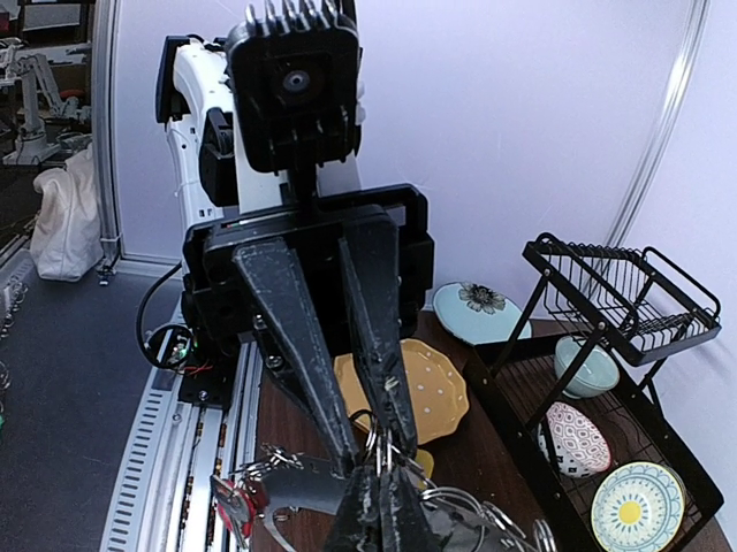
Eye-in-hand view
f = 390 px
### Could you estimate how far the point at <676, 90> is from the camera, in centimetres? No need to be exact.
57 centimetres or so.

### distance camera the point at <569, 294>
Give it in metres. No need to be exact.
Around 0.38 metres.

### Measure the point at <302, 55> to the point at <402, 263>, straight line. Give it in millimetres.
102 millimetres or so.

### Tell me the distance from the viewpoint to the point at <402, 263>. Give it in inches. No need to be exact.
Close to 7 inches.

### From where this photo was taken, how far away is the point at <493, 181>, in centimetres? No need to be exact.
The depth is 67 centimetres.

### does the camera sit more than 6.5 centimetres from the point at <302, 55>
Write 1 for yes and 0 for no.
1

